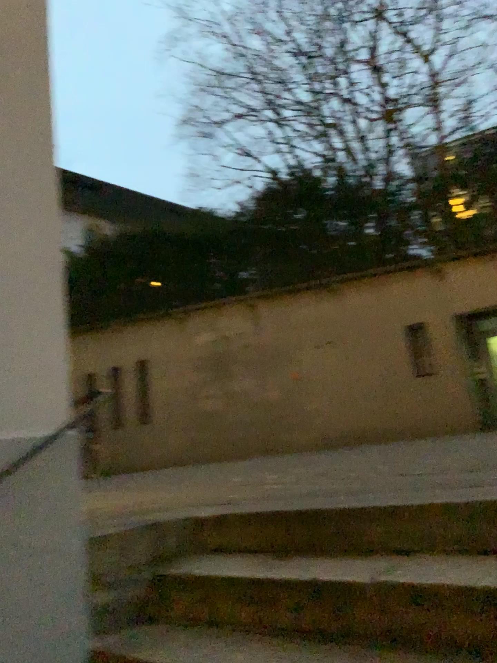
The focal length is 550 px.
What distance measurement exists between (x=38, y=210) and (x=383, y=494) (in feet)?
5.52

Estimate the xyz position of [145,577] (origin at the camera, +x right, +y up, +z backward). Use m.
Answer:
(-0.36, -0.90, -1.97)

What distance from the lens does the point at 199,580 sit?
2.06 metres

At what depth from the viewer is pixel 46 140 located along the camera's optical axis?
2143 mm

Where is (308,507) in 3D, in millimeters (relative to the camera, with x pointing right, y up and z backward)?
(220, -664, -2008)

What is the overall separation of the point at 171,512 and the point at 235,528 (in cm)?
30

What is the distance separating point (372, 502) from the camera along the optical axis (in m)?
1.96

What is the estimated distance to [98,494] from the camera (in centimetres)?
251

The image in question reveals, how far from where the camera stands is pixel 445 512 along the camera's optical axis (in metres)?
1.77

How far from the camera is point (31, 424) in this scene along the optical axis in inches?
72.9

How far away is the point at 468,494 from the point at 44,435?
4.63ft

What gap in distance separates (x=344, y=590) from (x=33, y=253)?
5.05 ft

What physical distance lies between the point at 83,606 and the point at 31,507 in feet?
1.28

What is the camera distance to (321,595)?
173 centimetres

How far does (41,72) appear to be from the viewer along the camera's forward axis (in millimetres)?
2207

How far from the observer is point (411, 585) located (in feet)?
5.05

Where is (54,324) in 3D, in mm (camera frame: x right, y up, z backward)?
(-687, 2, -1972)
